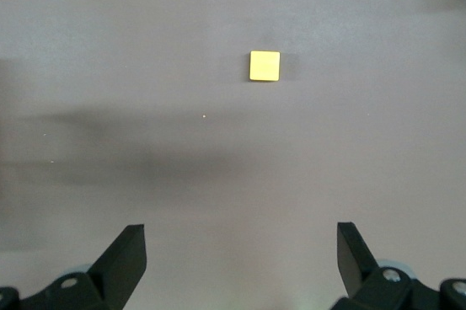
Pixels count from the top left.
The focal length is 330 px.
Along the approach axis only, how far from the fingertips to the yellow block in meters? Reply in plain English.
Around 0.409 m to go.

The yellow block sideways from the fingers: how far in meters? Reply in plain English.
About 0.016 m to the right.

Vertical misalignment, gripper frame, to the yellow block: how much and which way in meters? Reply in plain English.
A correction of 0.095 m up.

